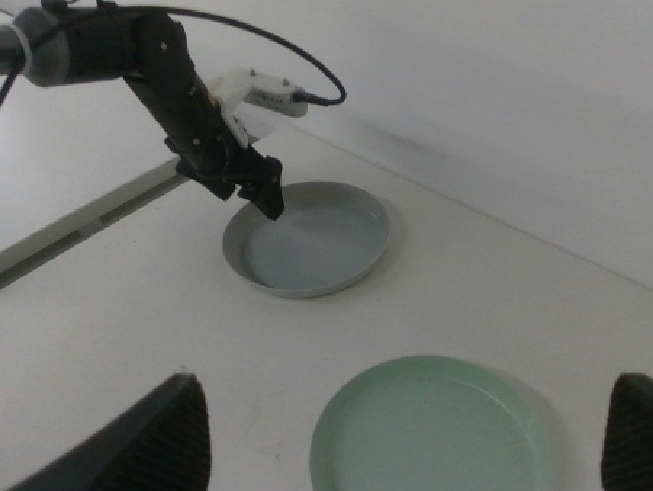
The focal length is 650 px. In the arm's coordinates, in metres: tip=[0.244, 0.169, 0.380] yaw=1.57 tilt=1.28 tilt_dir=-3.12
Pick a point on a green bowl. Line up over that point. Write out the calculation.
Green bowl: pixel (433, 433)
Going straight down, the gripper lands: below the image
Gap right in the image ≈ 0.020 m
Gap up in the image ≈ 0.266 m
Image right, in the arm's axes = (cos(yaw), sin(yaw)) = (cos(1.57), sin(1.57)) = (0.001, 1.000)
Image up, in the arm's axes = (-sin(yaw), cos(yaw)) = (-1.000, 0.001)
Move = gap right * image right + gap up * image up = 0.020 * (0.001, 1.000) + 0.266 * (-1.000, 0.001) = (-0.266, 0.020) m
New position = tip + move = (0.244, 0.169) + (-0.266, 0.020) = (-0.022, 0.189) m
Distance to move = sqrt((-0.266)^2 + 0.020^2) = 0.267 m
Lined up before moving (within 0.02 m)? 0.267 >= 0.02, so no
